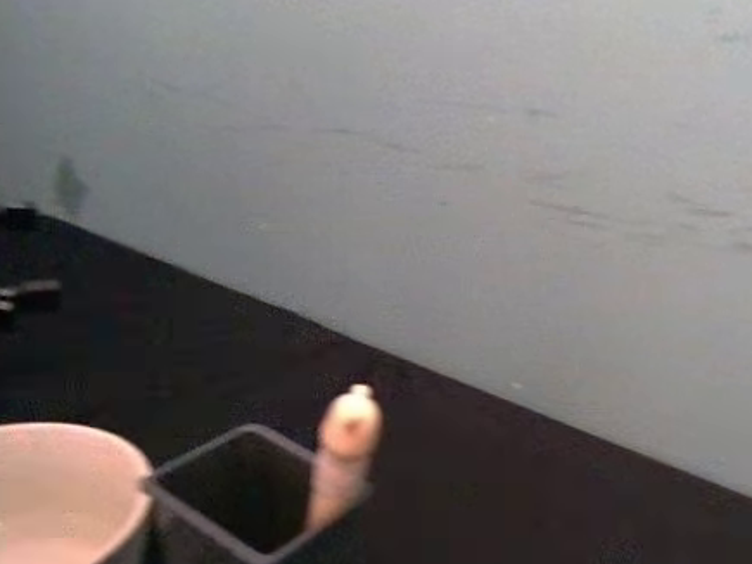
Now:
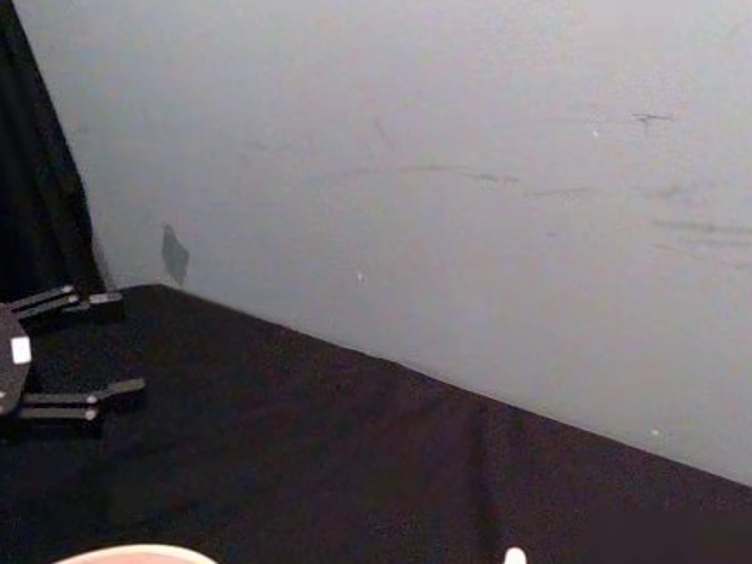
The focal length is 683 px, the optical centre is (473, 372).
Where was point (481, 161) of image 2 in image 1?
[389, 132]
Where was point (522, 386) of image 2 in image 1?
[408, 338]
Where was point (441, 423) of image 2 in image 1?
[332, 363]
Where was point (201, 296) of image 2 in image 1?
[96, 232]
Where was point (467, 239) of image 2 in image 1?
[370, 201]
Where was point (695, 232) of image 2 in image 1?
[563, 213]
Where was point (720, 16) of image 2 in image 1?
[595, 38]
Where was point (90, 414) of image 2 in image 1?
[6, 306]
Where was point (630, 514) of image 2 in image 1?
[490, 444]
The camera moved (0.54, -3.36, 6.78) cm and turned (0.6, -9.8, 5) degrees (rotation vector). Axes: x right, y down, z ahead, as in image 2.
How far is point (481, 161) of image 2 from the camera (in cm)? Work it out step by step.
Same point in image 1: (389, 132)
Lens distortion: small
Without the rotation = (389, 132) rotated by (-0.6, 9.8, -5) degrees = (486, 145)
Parallax in y = 145 − 161 = -16 px
Pixels from centre = 145 − 372 = -227 px
Depth = (focal length × move down − pixels from centre × move ahead) ÷ parallax = (683 × (-3.36) − (-227) × 6.78) ÷ (-16) = (-2294.88 − (-1539.06)) ÷ (-16) = -755.82 ÷ (-16) = 47.2 cm
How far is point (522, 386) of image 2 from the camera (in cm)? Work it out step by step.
Same point in image 1: (408, 338)
Lens distortion: small
Without the rotation = (408, 338) rotated by (-0.6, 9.8, -5) degrees = (523, 346)
Parallax in y = 346 − 386 = -40 px
Pixels from centre = 346 − 372 = -26 px
Depth = (focal length × move down − pixels from centre × move ahead) ÷ parallax = (683 × (-3.36) − (-26) × 6.78) ÷ (-40) = (-2294.88 − (-176.28)) ÷ (-40) = -2118.6 ÷ (-40) = 53.0 cm
